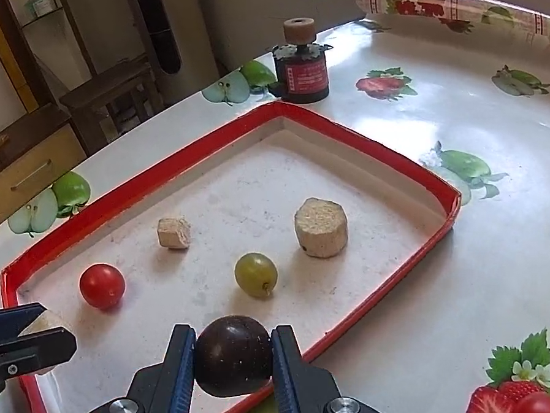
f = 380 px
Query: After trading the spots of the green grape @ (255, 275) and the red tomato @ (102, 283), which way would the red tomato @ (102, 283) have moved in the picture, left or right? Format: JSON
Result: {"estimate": "right"}
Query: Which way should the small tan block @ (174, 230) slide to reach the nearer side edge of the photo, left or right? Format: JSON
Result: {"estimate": "left"}
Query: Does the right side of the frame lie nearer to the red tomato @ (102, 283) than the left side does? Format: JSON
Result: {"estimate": "no"}
